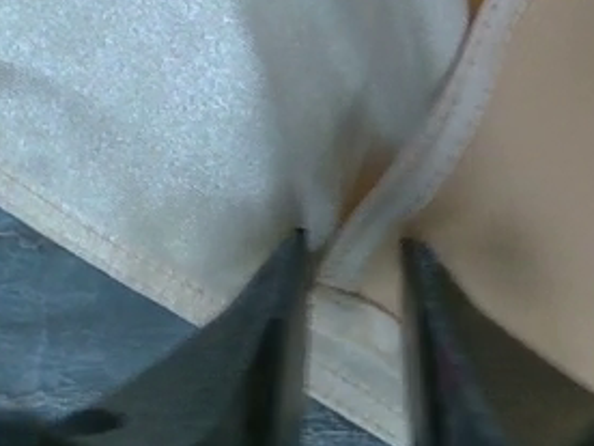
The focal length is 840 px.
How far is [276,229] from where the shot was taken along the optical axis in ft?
0.516

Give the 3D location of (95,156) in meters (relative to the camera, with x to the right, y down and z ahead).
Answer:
(-0.035, -0.012, 0.149)

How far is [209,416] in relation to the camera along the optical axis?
7.8 centimetres

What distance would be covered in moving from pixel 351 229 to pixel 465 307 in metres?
0.052

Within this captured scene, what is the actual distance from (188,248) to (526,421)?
9.2 centimetres

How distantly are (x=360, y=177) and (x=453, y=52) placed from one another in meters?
0.029

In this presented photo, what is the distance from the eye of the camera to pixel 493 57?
0.151 m

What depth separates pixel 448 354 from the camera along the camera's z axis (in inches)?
3.72

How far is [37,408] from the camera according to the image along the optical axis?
164 millimetres

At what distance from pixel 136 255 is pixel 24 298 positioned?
2.1 centimetres

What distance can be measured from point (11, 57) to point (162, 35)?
0.082 feet

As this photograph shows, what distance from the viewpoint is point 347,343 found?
6.54 inches

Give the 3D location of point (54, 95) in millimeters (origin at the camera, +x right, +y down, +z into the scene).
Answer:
(-41, -22, 145)

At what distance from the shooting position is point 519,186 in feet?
0.528

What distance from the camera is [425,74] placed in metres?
0.151

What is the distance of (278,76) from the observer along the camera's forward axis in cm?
14.7

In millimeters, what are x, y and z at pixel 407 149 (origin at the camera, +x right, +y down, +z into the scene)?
(21, -14, 156)

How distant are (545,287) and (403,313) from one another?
33 mm
